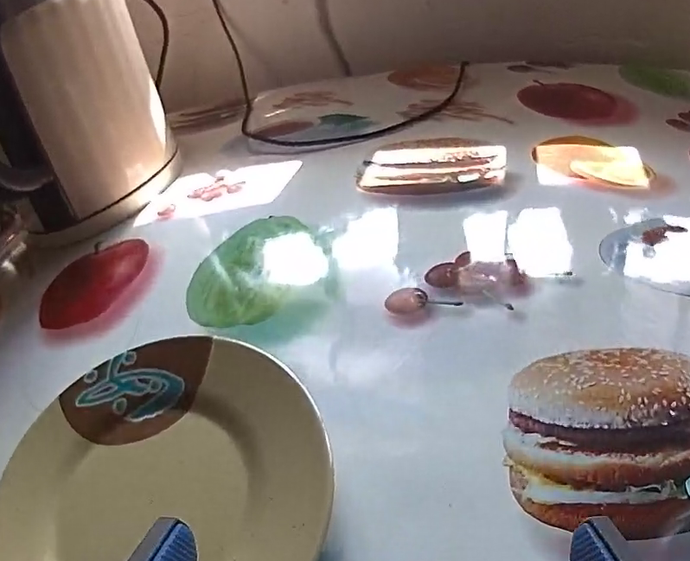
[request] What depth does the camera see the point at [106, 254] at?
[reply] Roughly 338 mm
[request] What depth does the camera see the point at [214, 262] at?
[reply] Roughly 297 mm
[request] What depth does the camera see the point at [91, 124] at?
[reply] Roughly 332 mm
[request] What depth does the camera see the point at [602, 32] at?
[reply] Roughly 465 mm
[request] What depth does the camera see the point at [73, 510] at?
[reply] Roughly 178 mm
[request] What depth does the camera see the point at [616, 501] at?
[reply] Roughly 147 mm
